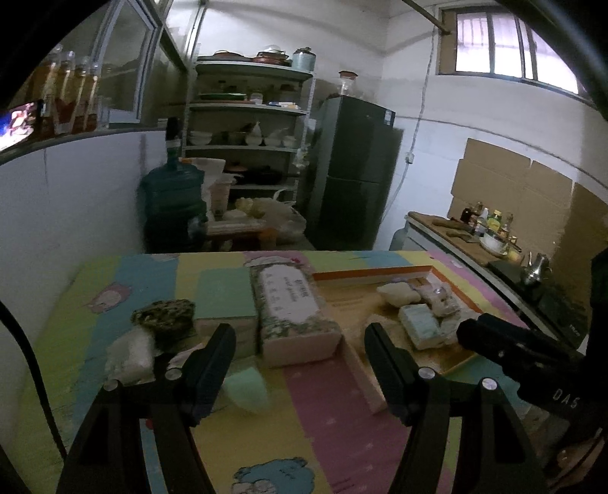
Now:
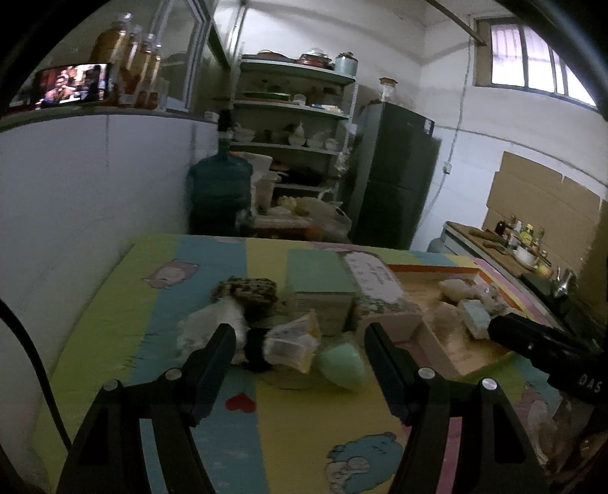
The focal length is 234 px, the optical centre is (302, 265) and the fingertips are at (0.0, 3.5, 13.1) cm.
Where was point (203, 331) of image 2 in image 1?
[120, 357]
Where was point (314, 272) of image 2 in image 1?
[219, 295]
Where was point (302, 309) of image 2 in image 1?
[206, 334]
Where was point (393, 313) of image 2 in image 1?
[299, 335]
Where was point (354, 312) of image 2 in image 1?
[260, 335]
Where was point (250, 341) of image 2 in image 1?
[157, 367]
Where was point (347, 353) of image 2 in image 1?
[249, 378]
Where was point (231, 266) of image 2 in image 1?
[161, 287]
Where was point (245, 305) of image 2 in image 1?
[155, 332]
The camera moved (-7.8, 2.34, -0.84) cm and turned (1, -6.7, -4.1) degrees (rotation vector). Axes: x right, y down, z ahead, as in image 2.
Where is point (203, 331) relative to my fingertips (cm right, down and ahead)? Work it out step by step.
Same point in image 1: (120, 357)
Lens distortion: too large to triangulate
Depth ≈ 19.6 cm
Right of the camera ≈ -9.2 cm
Down from the camera ≈ 6.1 cm
From the fingertips = (right, down, depth) - fingertips = (-9.2, 6.1, 19.6) - (0.0, 3.5, 13.1) = (-9.2, 2.6, 6.5) cm
Between the fingers? no
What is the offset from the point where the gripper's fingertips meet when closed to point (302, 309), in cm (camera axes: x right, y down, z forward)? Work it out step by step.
Same point in image 1: (206, 334)
Lens distortion: too large to triangulate
Depth ≈ 23.8 cm
Right of the camera = (x - centre x) * depth / focal length = (302 - 302) * 23.8 / 234 = 0.0 cm
Down from the camera = (y - centre y) * depth / focal length = (309 - 265) * 23.8 / 234 = 4.5 cm
From the fingertips = (right, down, depth) - fingertips = (0.0, 4.5, 23.8) - (0.0, 3.5, 13.1) = (0.0, 1.0, 10.7) cm
Between the fingers? no
